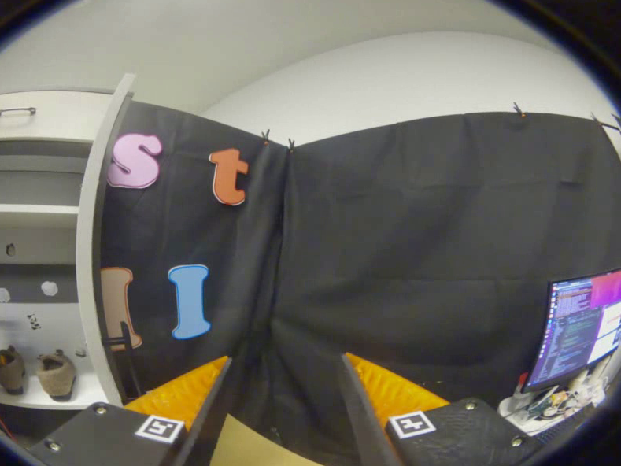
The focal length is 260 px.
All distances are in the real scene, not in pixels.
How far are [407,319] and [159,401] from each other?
0.801 meters

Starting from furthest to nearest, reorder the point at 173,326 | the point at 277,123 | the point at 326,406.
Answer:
1. the point at 277,123
2. the point at 326,406
3. the point at 173,326

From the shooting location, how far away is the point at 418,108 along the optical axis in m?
1.278

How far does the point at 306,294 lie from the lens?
92.2 centimetres

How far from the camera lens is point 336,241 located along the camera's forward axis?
3.062 feet

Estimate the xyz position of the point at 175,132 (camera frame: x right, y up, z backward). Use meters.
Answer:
(-0.493, 0.448, -0.797)

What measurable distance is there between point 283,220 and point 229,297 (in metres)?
0.432

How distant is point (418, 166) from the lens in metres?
0.861

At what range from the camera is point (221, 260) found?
2.796 ft

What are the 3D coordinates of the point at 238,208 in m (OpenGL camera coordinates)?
(-0.275, 0.107, -0.939)

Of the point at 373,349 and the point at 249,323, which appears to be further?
the point at 249,323

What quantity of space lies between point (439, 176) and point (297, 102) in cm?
149.2

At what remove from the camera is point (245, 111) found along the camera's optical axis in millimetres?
2152

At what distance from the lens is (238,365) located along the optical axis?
34.07 inches

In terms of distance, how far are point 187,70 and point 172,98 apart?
1.839ft

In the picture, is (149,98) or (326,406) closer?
(326,406)

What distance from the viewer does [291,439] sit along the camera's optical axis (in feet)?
2.949
